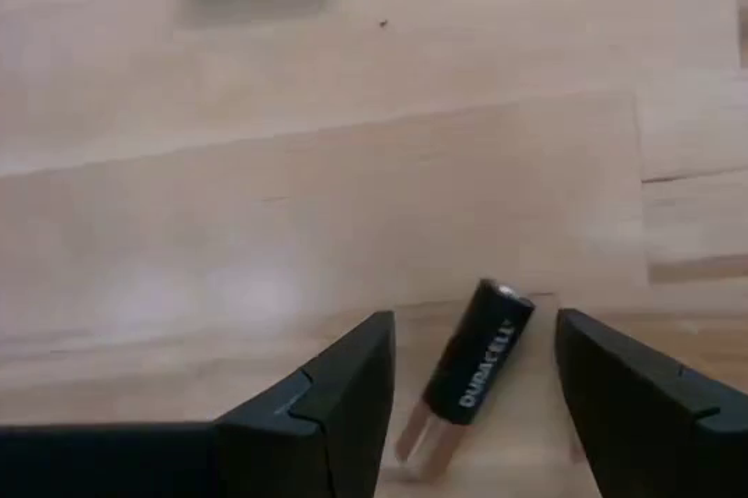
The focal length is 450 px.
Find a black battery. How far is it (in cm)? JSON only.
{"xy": [482, 359], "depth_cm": 11.1}
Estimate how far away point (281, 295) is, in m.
0.124
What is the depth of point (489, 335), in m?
0.109
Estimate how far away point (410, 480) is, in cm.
12.4
